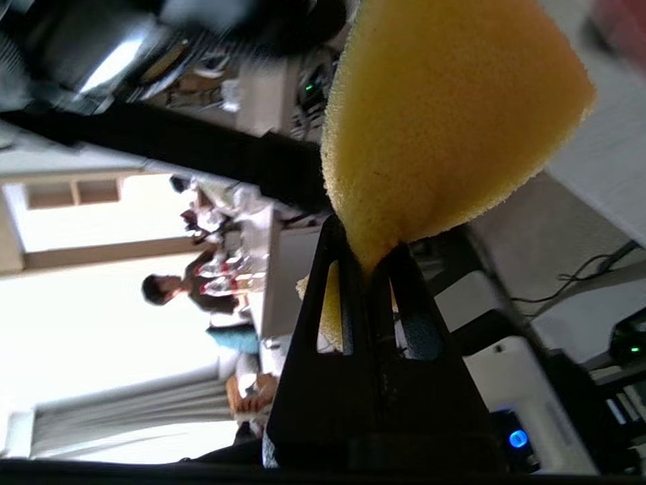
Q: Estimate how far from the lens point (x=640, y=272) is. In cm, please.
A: 96.1 cm
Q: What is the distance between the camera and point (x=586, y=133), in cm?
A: 36.1 cm
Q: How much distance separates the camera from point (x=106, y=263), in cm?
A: 359.1 cm
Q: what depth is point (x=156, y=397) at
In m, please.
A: 4.610 m
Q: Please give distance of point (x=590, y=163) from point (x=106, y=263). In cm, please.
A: 382.5 cm
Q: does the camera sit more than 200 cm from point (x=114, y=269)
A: yes
